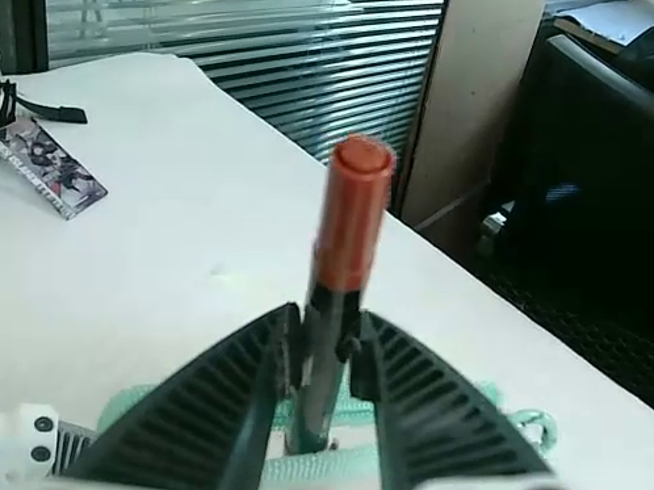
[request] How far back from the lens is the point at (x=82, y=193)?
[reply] about 0.521 m
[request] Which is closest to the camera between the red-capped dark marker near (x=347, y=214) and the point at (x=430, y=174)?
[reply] the red-capped dark marker near (x=347, y=214)
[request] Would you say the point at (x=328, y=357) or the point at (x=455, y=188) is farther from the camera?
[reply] the point at (x=455, y=188)
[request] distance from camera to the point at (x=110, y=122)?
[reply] about 0.635 m
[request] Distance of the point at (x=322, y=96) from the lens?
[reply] about 1.152 m
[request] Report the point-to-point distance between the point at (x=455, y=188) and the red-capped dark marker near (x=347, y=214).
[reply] about 1.784 m
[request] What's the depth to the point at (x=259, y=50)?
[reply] about 0.967 m
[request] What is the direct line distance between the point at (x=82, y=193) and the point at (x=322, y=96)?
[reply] about 0.707 m
